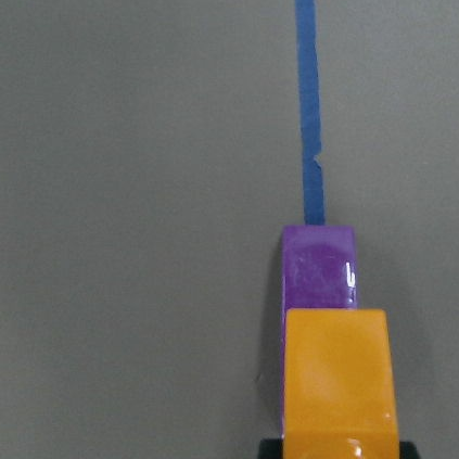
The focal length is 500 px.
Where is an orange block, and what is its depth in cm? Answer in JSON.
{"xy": [340, 409], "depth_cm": 14.2}
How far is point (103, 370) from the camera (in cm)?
22.9
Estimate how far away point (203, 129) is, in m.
0.244
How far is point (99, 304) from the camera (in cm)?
23.3
